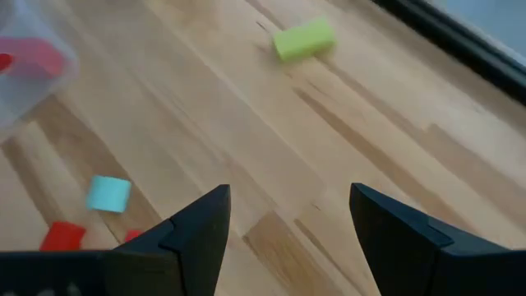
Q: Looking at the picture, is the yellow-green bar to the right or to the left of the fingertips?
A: Right
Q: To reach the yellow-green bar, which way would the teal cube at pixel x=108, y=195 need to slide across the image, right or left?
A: Right
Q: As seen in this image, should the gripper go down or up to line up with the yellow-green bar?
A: Up
